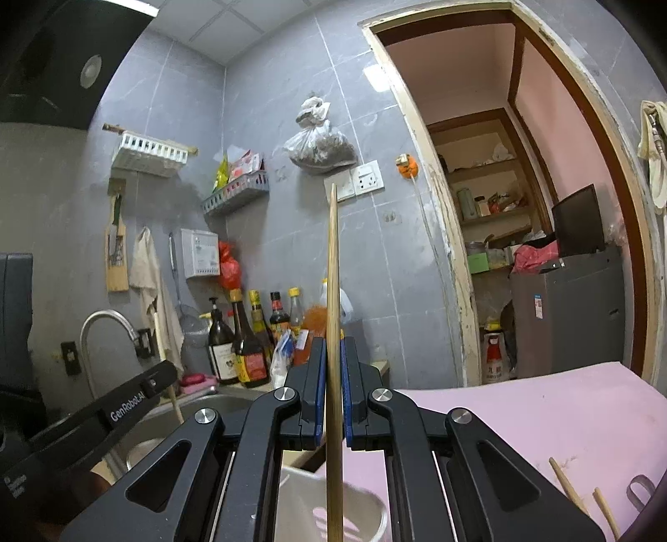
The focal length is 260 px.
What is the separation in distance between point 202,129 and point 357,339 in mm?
1044

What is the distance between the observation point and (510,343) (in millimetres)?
1260

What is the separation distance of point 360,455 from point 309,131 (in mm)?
781

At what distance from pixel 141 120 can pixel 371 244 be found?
93.5 centimetres

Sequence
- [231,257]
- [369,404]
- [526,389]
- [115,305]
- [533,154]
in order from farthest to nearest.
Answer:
1. [533,154]
2. [231,257]
3. [115,305]
4. [526,389]
5. [369,404]

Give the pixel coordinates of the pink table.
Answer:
(541, 416)

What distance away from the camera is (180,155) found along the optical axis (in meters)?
0.647

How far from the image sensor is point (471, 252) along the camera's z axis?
5.240 feet

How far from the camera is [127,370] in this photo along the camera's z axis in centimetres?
50.5

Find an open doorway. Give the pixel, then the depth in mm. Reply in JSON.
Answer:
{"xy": [521, 208], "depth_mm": 1449}

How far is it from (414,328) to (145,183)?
93.6cm

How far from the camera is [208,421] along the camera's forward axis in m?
0.062

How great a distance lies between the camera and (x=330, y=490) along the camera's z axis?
7.7 centimetres

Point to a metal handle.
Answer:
(638, 489)

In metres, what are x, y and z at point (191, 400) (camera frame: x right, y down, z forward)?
(-0.373, 0.327, 0.561)

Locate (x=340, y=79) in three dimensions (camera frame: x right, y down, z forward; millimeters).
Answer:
(35, -698, 700)

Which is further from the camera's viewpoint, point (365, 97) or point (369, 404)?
point (365, 97)

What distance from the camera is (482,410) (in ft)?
0.934

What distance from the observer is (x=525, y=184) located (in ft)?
4.620

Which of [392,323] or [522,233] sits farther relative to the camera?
[522,233]
